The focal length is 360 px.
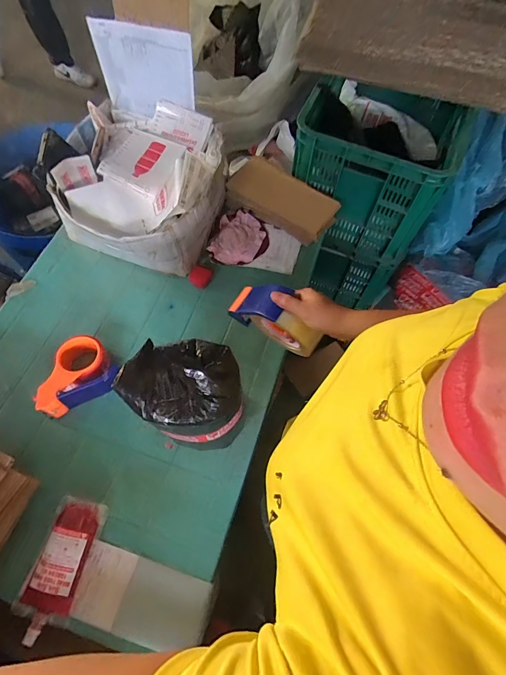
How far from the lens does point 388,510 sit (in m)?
0.182

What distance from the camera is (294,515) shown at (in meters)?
0.224

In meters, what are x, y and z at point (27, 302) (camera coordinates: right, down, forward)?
(-0.498, -0.077, 0.787)

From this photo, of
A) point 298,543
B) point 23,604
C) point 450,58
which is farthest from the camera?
point 450,58

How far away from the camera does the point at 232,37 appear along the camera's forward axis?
3.684ft

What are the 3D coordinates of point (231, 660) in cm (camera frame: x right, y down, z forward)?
(-0.9, 13.8, 15.2)

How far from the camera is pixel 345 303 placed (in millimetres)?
1297

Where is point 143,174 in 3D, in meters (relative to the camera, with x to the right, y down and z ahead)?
(-0.238, -0.354, 0.771)

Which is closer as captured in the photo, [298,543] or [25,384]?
[298,543]

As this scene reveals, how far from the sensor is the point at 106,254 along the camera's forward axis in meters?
0.847

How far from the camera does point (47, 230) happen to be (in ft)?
4.355

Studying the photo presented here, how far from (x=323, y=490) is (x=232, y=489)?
0.468 metres

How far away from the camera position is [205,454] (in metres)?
0.666

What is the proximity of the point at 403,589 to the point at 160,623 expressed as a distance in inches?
21.37

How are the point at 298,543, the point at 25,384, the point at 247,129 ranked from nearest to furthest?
the point at 298,543
the point at 25,384
the point at 247,129

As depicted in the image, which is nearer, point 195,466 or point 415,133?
point 195,466

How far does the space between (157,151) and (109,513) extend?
0.741 meters

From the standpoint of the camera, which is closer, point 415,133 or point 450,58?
point 450,58

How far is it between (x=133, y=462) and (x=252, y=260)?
0.510m

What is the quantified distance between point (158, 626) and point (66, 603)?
14.6 centimetres

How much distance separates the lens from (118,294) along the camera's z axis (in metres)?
0.821

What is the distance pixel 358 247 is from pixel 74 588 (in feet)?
3.328

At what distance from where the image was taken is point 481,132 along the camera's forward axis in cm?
103.0
